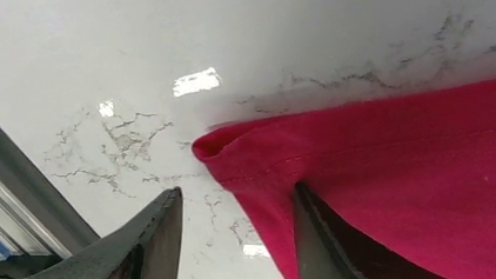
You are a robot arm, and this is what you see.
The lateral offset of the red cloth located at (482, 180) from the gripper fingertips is 6 cm to the right.
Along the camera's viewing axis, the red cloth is 12 cm out.
